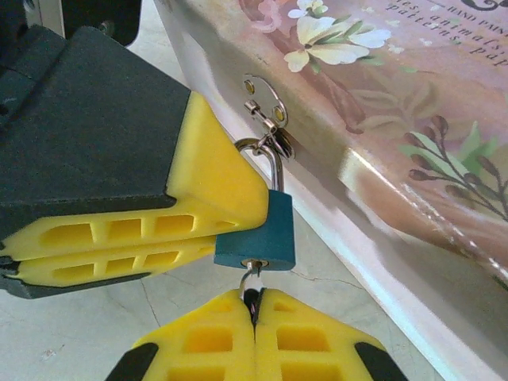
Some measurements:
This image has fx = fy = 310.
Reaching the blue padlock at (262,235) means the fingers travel 0.2 cm to the right, 2.2 cm up and 0.6 cm forward.
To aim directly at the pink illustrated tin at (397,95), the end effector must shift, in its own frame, up.
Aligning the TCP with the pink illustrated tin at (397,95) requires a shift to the right.
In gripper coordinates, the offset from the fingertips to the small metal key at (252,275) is 0.1 cm to the left, 1.0 cm up and 0.3 cm forward.
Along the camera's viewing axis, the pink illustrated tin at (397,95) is 8.0 cm out.
